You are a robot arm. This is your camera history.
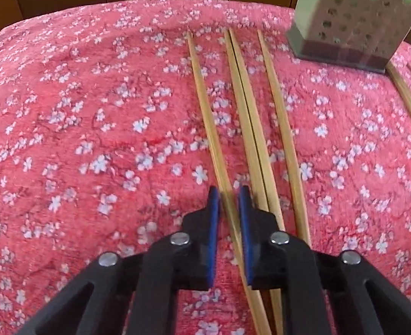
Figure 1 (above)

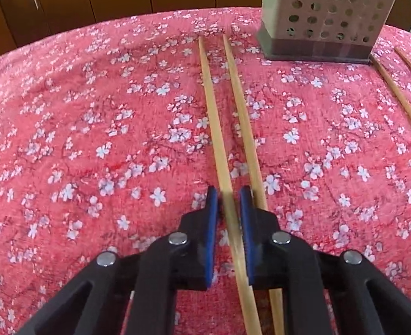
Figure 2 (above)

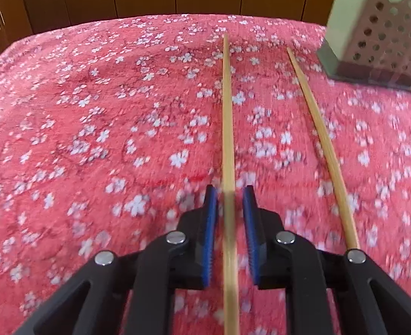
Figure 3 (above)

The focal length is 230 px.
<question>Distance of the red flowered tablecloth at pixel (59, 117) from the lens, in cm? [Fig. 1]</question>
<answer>15 centimetres</answer>
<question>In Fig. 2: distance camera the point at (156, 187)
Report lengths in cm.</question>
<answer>13 centimetres</answer>
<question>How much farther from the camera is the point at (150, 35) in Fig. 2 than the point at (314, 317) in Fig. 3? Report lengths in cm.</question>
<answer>17 centimetres</answer>
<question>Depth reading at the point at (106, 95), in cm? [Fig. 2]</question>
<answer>17 centimetres</answer>
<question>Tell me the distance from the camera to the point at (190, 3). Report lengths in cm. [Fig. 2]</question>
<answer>102 centimetres</answer>
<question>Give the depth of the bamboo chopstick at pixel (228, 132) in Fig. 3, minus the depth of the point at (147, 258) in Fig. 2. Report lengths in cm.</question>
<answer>7 centimetres</answer>
